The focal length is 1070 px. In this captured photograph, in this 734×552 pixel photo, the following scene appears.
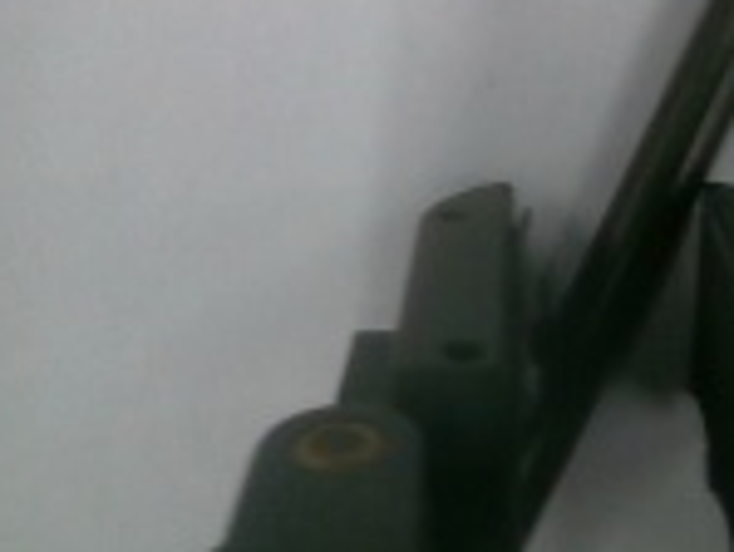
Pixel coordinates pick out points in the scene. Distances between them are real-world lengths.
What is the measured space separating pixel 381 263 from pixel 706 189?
42 millimetres

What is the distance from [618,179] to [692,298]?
0.015 metres

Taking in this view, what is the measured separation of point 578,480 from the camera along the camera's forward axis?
0.415 feet

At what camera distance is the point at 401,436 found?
7.2cm

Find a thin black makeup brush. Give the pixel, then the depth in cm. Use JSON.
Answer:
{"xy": [706, 86], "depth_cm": 11.4}

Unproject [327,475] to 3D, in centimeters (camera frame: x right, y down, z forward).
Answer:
(-0.2, 1.2, 6.9)

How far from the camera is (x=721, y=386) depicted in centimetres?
8.9

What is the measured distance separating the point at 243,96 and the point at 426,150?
0.022 meters

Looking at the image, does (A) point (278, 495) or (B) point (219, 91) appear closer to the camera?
(A) point (278, 495)

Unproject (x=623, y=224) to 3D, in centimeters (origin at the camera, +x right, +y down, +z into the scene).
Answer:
(2.5, -0.5, 10.1)

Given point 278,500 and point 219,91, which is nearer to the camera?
point 278,500

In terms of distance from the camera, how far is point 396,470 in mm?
69

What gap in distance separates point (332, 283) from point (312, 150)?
0.016 meters

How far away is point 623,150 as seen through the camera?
11.5 cm

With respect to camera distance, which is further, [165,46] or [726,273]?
[165,46]

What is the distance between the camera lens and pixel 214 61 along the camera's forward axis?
0.125m

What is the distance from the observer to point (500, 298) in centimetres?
8.5

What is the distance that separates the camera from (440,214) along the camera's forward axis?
10.0cm
